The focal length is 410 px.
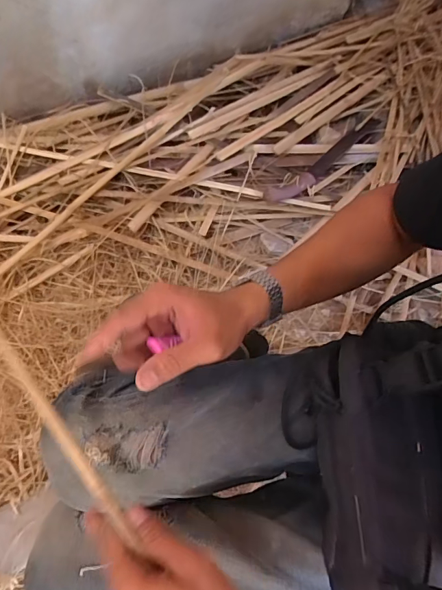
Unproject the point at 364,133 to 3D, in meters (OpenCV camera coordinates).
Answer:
(0.353, -0.401, 1.051)

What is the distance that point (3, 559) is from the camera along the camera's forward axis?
65.5 centimetres

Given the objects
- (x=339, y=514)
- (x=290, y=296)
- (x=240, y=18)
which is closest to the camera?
(x=339, y=514)

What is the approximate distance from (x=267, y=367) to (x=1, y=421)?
550mm

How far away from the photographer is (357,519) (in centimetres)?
34.4

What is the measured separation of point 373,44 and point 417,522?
1.20 metres

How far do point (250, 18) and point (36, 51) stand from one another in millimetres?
524

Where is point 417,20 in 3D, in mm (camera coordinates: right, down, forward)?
(538, -752, 1173)

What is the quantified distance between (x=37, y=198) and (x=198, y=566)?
31.54 inches

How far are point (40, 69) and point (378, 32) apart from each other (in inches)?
35.47

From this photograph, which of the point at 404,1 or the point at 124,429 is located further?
the point at 404,1

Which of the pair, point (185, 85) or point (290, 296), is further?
point (185, 85)

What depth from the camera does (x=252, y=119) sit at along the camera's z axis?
1.02 m

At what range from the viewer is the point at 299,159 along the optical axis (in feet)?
3.31

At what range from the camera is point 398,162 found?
1.04 m

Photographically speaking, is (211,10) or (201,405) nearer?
(201,405)

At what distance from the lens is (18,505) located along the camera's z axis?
26.92 inches

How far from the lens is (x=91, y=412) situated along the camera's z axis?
0.38 meters

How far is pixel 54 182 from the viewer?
887 mm

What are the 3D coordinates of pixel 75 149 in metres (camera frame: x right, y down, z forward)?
(-0.335, -0.334, 0.934)

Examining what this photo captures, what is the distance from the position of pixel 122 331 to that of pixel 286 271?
0.20 metres

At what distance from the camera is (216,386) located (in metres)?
0.42

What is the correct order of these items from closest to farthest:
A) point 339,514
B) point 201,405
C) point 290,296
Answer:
point 339,514
point 201,405
point 290,296
